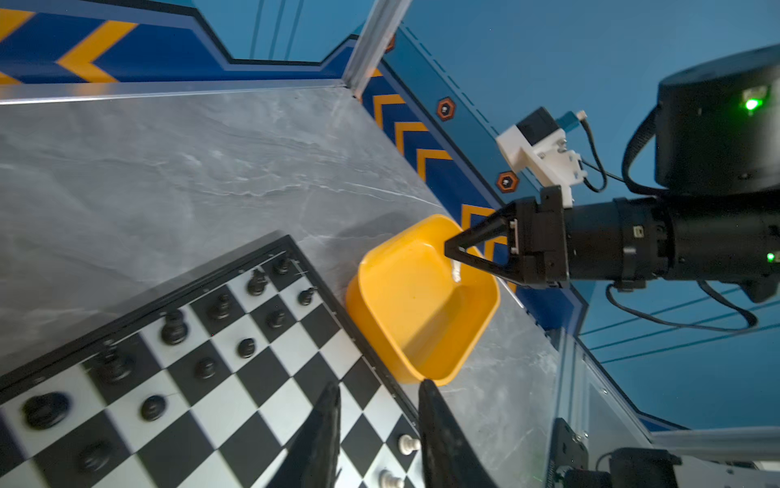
> If a perception system reported the black square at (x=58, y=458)'s side relative to the gripper in the camera view without error, which side would it report, left or right?
Left.
> To push the black square toward the gripper, which side of it should your hand go on, right or left, as seen from the camera?
Left.
